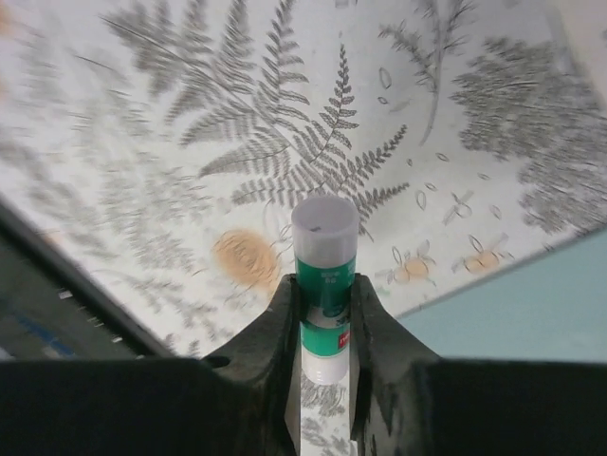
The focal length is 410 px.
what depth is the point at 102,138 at Around 22.8 centimeters
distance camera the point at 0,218 Around 28.3 centimeters
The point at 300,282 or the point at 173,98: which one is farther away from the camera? The point at 173,98
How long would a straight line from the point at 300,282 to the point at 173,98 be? Around 12.4 centimeters
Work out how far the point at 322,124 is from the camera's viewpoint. Around 19.1 centimeters
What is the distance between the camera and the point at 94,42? Around 20.0 centimeters
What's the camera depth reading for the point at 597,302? Around 20.0 centimeters
